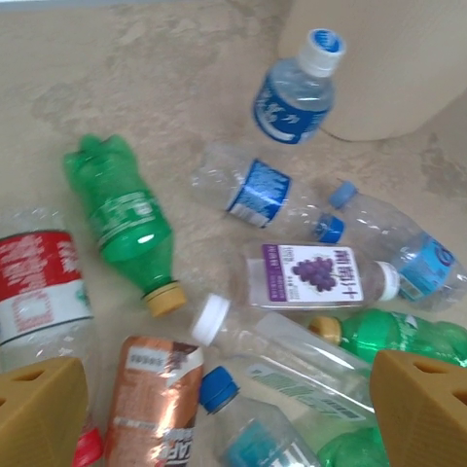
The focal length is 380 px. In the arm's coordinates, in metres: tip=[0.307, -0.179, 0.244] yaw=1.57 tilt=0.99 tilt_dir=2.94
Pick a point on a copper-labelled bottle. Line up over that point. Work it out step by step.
Copper-labelled bottle: at (153, 399)
Going straight down, the gripper lands at: (145, 410)
Gap right in the image ≈ 0.004 m
Gap up in the image ≈ 0.006 m
Image right, in the arm's axes = (cos(yaw), sin(yaw)) = (cos(1.57), sin(1.57)) = (0.001, 1.000)
Image up, in the arm's axes = (-sin(yaw), cos(yaw)) = (-1.000, 0.001)
Move = gap right · image right + gap up · image up = 0.004 · (0.001, 1.000) + 0.006 · (-1.000, 0.001) = (-0.006, 0.004) m
Target = tip + move = (0.307, -0.179) + (-0.006, 0.004) = (0.301, -0.175) m
Length of the move = √((-0.006)² + 0.004²) = 0.007 m
Already lined up (within 0.02 m)? 0.007 < 0.02, so yes
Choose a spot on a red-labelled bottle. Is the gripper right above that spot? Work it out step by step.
Red-labelled bottle: at (31, 287)
Going straight down, the gripper lands at: (145, 410)
Gap right in the image ≈ -0.081 m
Gap up in the image ≈ 0.069 m
Image right, in the arm's axes = (cos(yaw), sin(yaw)) = (cos(1.57), sin(1.57)) = (0.001, 1.000)
Image up, in the arm's axes = (-sin(yaw), cos(yaw)) = (-1.000, 0.001)
Move = gap right · image right + gap up · image up = -0.081 · (0.001, 1.000) + 0.069 · (-1.000, 0.001) = (-0.069, -0.081) m
Target = tip + move = (0.307, -0.179) + (-0.069, -0.081) = (0.238, -0.260) m
Length of the move = √((-0.069)² + (-0.081)²) = 0.106 m
Lined up (within 0.02 m)? 0.106 ≥ 0.02, so no
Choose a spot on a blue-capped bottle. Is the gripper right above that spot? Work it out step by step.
Blue-capped bottle: at (250, 438)
Going straight down, the gripper lands at: (145, 410)
Gap right in the image ≈ 0.076 m
Gap up in the image ≈ -0.015 m
Image right, in the arm's axes = (cos(yaw), sin(yaw)) = (cos(1.57), sin(1.57)) = (0.001, 1.000)
Image up, in the arm's axes = (-sin(yaw), cos(yaw)) = (-1.000, 0.001)
Move = gap right · image right + gap up · image up = 0.076 · (0.001, 1.000) + (-0.015) · (-1.000, 0.001) = (0.015, 0.076) m
Target = tip + move = (0.307, -0.179) + (0.015, 0.076) = (0.322, -0.103) m
Length of the move = √(0.015² + 0.076²) = 0.077 m
Lined up (within 0.02 m)? 0.077 ≥ 0.02, so no
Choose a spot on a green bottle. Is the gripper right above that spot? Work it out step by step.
Green bottle: at (124, 219)
Going straight down, the gripper lands at: (145, 410)
Gap right in the image ≈ -0.029 m
Gap up in the image ≈ 0.130 m
Image right, in the arm's axes = (cos(yaw), sin(yaw)) = (cos(1.57), sin(1.57)) = (0.001, 1.000)
Image up, in the arm's axes = (-sin(yaw), cos(yaw)) = (-1.000, 0.001)
Move = gap right · image right + gap up · image up = -0.029 · (0.001, 1.000) + 0.130 · (-1.000, 0.001) = (-0.130, -0.029) m
Target = tip + move = (0.307, -0.179) + (-0.130, -0.029) = (0.177, -0.208) m
Length of the move = √((-0.130)² + (-0.029)²) = 0.133 m
Lined up (within 0.02 m)? 0.133 ≥ 0.02, so no
